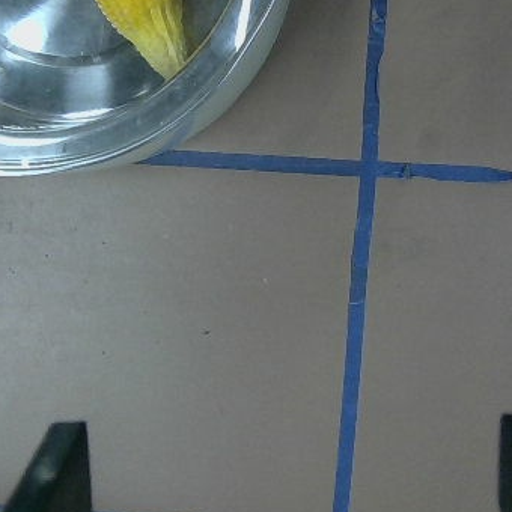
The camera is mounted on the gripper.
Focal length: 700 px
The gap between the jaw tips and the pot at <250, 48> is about 18.2 cm.
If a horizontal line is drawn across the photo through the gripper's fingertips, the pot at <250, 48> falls above it.
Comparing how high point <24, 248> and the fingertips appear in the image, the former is higher.
